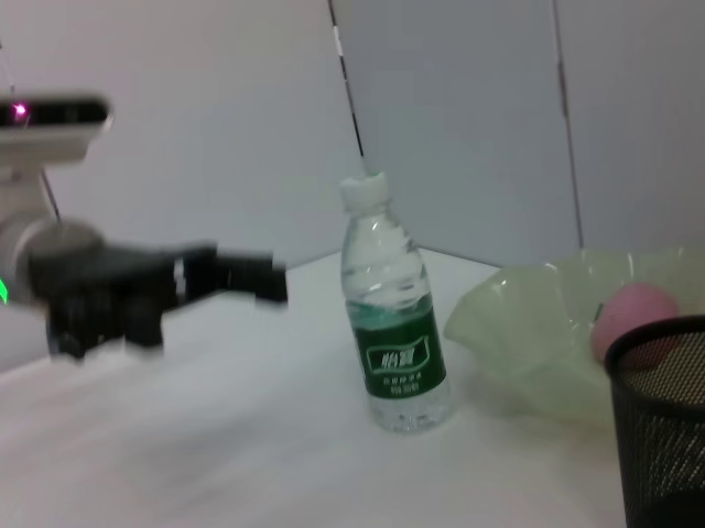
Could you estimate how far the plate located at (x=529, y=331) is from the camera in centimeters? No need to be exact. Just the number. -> 54
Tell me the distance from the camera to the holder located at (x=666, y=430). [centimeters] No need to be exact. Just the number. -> 26
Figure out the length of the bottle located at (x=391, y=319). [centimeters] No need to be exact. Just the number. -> 18
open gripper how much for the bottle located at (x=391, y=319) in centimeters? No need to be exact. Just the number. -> 6
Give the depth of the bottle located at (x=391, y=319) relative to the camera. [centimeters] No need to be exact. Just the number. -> 43
